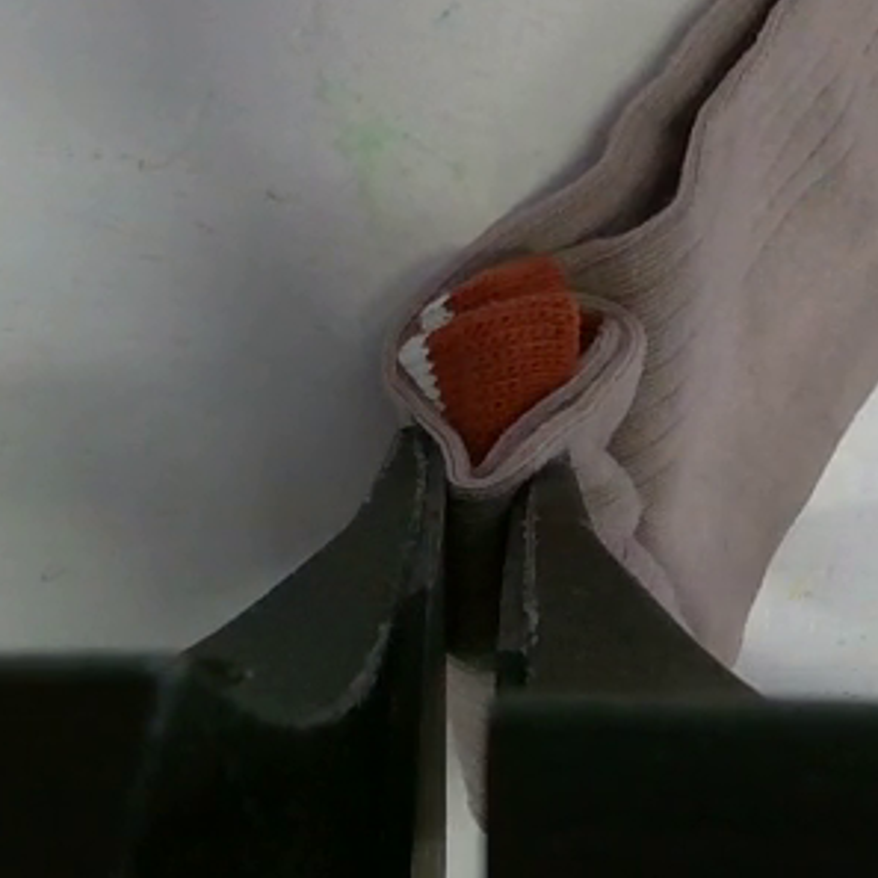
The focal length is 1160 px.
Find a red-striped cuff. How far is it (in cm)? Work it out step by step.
Position in the image: (504, 344)
Edges: (432, 401), (573, 294)
Apparent size = √((573 - 432)² + (401 - 294)²) = 177 px
Actual size ≈ 2.2 cm
Distance from the camera = focal length × actual size / apparent size = 1160 × 2.2 / 177 = 14.4 cm
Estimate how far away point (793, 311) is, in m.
0.190
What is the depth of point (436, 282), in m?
0.160
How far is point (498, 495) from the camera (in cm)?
12.1
